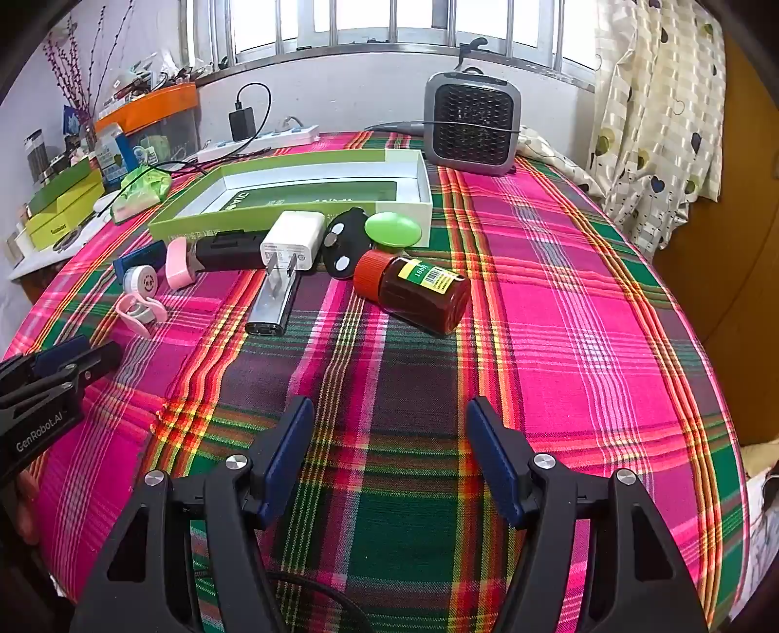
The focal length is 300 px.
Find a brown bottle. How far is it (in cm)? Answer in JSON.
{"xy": [428, 295], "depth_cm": 13.5}
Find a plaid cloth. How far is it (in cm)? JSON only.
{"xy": [572, 335], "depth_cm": 15.2}
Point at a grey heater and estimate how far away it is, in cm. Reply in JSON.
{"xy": [458, 97], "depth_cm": 26.3}
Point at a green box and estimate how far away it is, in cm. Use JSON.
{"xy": [247, 194], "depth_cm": 28.7}
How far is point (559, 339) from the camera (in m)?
0.151
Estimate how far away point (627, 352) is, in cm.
14.2
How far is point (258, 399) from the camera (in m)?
0.127
